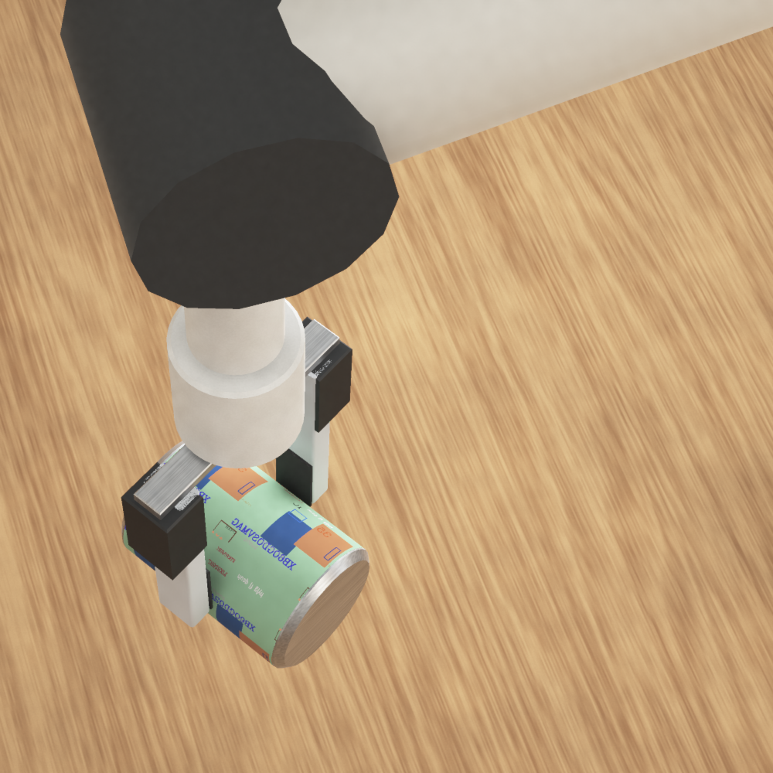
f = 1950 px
Query: Give me the range from the camera to the surface at x=100, y=287. (Unit: centimeters) Tell me briefly.
Result: Roughly 142 cm from the viewpoint.
Query: Who's closer to the camera, the can located at x=274, y=564 or the surface at x=213, y=306? Answer in a sentence.
Result: The surface at x=213, y=306 is nearer.
Query: Between the surface at x=389, y=662 and the surface at x=346, y=143, which is at greater depth? Answer in a sentence.
Result: It's the surface at x=389, y=662.
Query: At what distance from the camera does the surface at x=274, y=290 appear? (Unit: centimeters) Tell me briefly.
Result: About 71 cm from the camera.
Query: what is distance between the surface at x=100, y=287 and the can located at x=274, y=564
(Unit: centimeters) Answer in a sentence.
Result: It comes to 51 cm.
Query: How far off is the surface at x=274, y=234 from whoever took this picture? (Unit: centimeters) Answer in a sentence.
Result: I'd estimate 68 cm.
Query: Depth estimate for the surface at x=437, y=92, please. (Unit: centimeters) Answer in a sentence.
Result: The camera is 67 cm from the surface at x=437, y=92.
